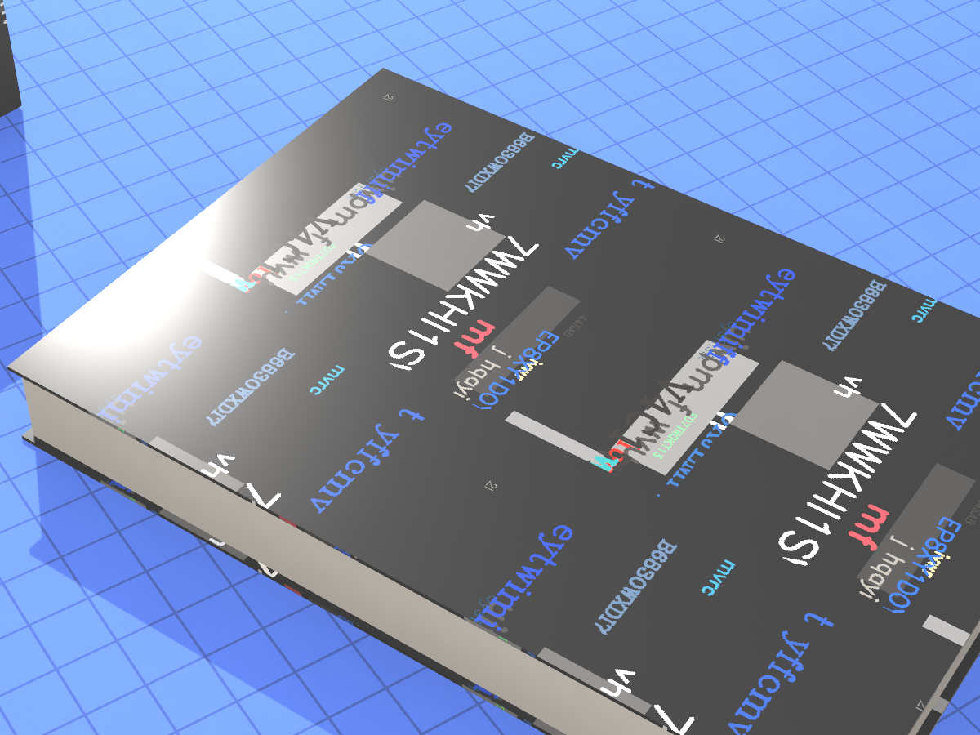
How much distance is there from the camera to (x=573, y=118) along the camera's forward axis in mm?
491

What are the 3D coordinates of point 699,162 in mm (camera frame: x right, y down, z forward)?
(52, -51, 479)

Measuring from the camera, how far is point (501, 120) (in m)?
0.45

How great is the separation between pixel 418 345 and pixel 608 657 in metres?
0.09

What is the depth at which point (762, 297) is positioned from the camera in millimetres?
411

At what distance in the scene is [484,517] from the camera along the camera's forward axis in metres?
0.36

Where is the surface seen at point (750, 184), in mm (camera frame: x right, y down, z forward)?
(64, -45, 473)

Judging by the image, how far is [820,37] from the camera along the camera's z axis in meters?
0.52

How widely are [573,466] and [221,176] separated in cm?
14.3

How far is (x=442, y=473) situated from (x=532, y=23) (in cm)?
19.0

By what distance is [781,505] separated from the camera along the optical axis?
36.7 cm

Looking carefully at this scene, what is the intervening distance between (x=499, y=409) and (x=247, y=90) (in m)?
0.15

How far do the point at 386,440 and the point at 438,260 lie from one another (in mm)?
55

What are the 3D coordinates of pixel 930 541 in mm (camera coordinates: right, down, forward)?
(83, 33, 362)

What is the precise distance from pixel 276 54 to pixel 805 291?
0.562 ft

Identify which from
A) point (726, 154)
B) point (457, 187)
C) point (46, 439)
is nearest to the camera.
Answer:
point (46, 439)

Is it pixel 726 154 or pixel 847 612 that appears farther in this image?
pixel 726 154

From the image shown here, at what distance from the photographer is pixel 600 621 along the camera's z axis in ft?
1.14

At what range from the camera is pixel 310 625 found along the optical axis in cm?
37.1

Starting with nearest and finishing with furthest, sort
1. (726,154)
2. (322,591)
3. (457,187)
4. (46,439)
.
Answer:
(322,591) < (46,439) < (457,187) < (726,154)

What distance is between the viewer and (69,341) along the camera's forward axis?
1.299 ft

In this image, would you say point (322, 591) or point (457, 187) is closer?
point (322, 591)

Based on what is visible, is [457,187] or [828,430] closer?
[828,430]
